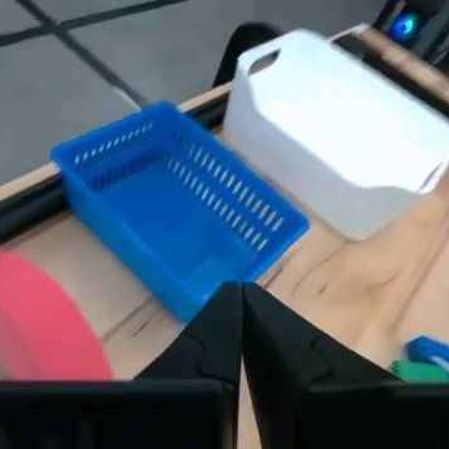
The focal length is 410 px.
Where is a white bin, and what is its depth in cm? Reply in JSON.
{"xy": [344, 139], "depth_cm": 44.3}
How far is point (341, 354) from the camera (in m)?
0.066
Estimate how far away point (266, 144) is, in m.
0.366
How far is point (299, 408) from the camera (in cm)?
6.1
